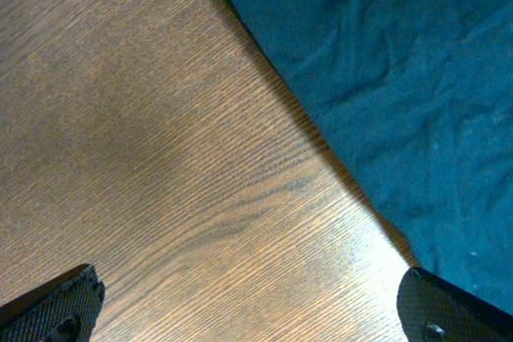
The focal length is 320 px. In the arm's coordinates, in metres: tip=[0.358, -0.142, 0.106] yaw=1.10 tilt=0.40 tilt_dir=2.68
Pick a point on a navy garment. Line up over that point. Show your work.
Navy garment: pixel (423, 70)
Going straight down, the gripper lands at: (250, 212)
Offset right in the image ≈ 0.100 m
Offset up in the image ≈ 0.087 m
Image right, in the arm's axes = (cos(yaw), sin(yaw)) = (cos(1.10), sin(1.10)) = (0.454, 0.891)
Image up, in the arm's axes = (-sin(yaw), cos(yaw)) = (-0.891, 0.454)
Move = offset right * image right + offset up * image up = 0.100 * (0.454, 0.891) + 0.087 * (-0.891, 0.454) = (-0.032, 0.129) m
Goal = tip + move = (0.358, -0.142) + (-0.032, 0.129) = (0.326, -0.013) m
Length of the move = sqrt((-0.032)^2 + 0.129^2) = 0.133 m
Lined up before the move (within 0.02 m)? 0.133 >= 0.02, so no
